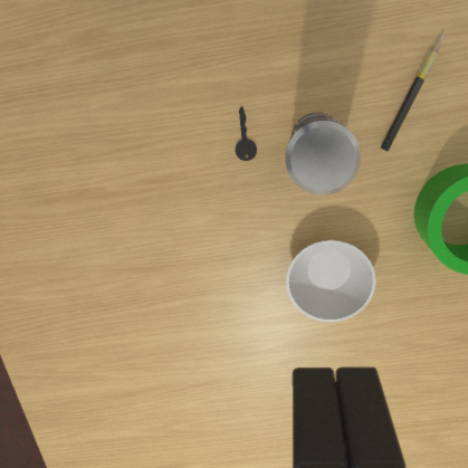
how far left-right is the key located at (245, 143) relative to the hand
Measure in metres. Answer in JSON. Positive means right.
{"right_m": -0.057}
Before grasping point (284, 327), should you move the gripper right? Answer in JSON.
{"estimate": false}
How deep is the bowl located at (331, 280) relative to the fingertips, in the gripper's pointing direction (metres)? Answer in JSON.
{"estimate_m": 0.315}
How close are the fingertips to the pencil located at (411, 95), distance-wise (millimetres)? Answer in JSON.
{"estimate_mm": 335}
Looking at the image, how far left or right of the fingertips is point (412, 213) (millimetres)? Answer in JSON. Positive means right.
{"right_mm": 119}
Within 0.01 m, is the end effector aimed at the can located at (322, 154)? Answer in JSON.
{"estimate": false}
